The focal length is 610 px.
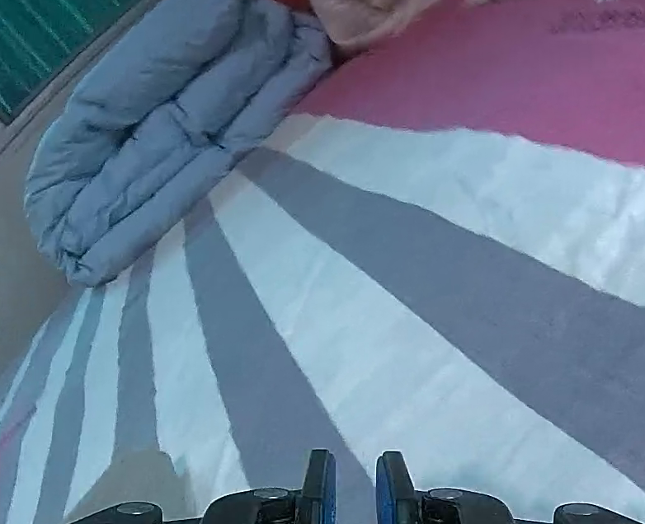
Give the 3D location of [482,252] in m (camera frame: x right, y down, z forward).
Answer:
(0.072, -0.005, 0.268)

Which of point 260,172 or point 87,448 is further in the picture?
point 260,172

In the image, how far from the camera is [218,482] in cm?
27.5

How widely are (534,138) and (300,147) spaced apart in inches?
14.83

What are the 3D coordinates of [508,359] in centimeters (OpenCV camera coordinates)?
(6.6, 3.4, 20.7)

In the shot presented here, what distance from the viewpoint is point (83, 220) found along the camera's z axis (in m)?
0.881

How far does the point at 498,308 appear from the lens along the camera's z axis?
0.761ft

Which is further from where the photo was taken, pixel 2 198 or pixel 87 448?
pixel 2 198

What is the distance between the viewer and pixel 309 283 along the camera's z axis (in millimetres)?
372

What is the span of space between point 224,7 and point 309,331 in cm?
67.8

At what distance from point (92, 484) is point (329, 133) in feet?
1.347

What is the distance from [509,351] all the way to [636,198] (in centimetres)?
8.5

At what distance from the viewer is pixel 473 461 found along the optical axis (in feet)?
0.600

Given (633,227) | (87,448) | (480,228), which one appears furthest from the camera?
(87,448)

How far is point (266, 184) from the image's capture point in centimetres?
64.3

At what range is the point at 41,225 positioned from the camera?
2.882 feet

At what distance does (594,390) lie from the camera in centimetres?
17.0

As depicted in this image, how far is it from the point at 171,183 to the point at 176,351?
0.487m

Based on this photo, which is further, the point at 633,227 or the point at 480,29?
the point at 480,29

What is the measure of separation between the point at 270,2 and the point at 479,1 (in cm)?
35.9

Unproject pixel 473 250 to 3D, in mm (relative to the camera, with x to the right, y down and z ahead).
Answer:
(69, -6, 274)

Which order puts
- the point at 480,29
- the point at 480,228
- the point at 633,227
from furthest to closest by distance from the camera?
the point at 480,29 > the point at 480,228 > the point at 633,227

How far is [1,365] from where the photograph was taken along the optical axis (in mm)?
1623
